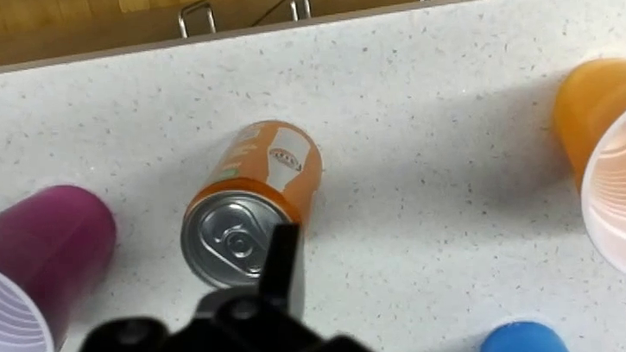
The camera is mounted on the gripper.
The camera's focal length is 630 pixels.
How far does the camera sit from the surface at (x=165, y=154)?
Approximately 40.2 cm.
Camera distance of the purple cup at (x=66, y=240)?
Approximately 36.0 cm.
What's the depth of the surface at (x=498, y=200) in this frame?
Approximately 38.8 cm.
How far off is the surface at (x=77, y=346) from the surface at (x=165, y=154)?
Approximately 16.3 cm.
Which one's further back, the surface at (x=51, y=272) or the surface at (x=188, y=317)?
The surface at (x=188, y=317).
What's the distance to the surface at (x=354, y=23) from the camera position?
Approximately 36.3 cm.
